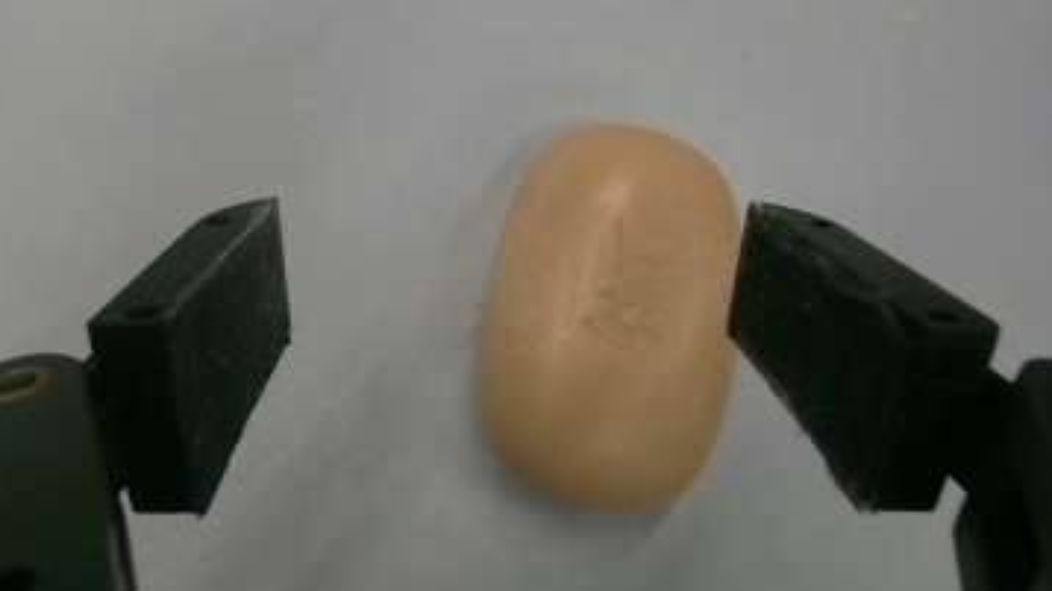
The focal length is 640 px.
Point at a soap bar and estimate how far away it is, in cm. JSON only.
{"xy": [606, 357], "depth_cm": 13.7}
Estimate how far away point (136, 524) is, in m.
0.14
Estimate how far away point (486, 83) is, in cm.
18.6
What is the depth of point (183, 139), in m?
0.17
